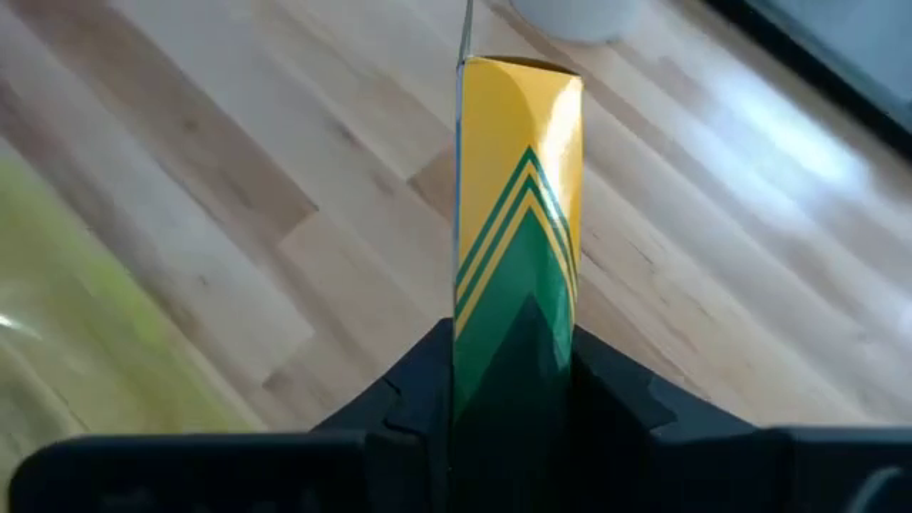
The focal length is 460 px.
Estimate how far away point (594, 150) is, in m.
0.291
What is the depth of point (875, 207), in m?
0.309
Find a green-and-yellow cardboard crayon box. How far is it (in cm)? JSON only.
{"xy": [520, 93], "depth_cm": 7.7}
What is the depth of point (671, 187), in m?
0.290
